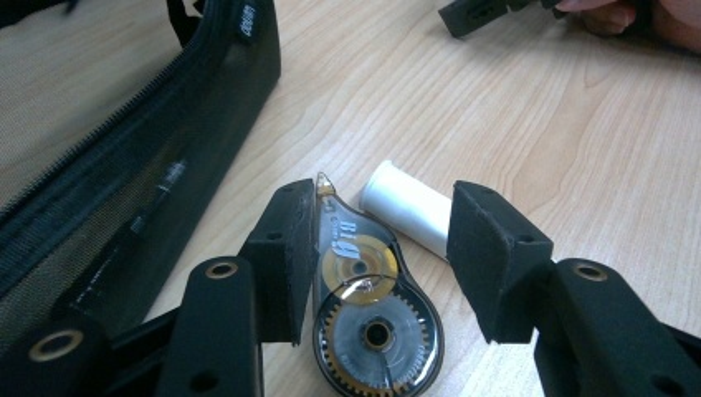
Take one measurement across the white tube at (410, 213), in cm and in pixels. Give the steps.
Real span ≈ 2.2 cm
Edge pixels: (400, 230), (426, 188)
Apparent span = sqrt((426 - 400)^2 + (230 - 188)^2) = 49 px
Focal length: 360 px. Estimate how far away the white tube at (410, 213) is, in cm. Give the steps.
Distance = focal length * real span / apparent span = 360 * 2.2 / 49 = 16.2 cm
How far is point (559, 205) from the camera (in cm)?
18.5
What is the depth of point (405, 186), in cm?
15.9
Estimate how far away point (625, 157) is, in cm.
20.5
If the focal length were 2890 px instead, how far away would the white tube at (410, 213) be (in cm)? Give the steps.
Distance = focal length * real span / apparent span = 2890 * 2.2 / 49 = 129.8 cm
